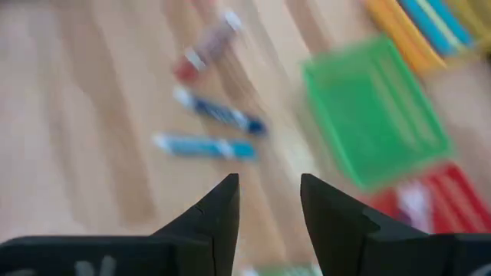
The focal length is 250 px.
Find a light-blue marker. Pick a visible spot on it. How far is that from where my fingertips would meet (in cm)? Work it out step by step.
Where the fingertips would meet: at (270, 181), depth ≈ 10.9 cm
Light-blue marker: at (178, 145), depth ≈ 30.7 cm
Ahead = object depth - fingertip depth = 30.7 - 10.9 = 19.8 cm
Right of the fingertips ≈ -9.4 cm
Down from the fingertips ≈ -1.1 cm
Distance = √(ahead² + right² + down²) = √(19.8² + (-9.4)² + (-1.1)²) = 21.9 cm
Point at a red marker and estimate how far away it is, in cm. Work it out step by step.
Pixel: (203, 53)
Opposite edges: (177, 78), (238, 18)
Apparent size = √((238 - 177)² + (78 - 18)²) = 86 px
Actual size ≈ 12.0 cm
Depth = focal length × actual size / apparent size = 250 × 12.0 / 86 = 34.9 cm
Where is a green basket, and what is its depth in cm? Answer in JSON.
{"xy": [384, 134], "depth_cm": 30.7}
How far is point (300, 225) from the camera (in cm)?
28.9
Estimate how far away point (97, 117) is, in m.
0.322
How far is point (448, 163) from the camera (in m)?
0.249
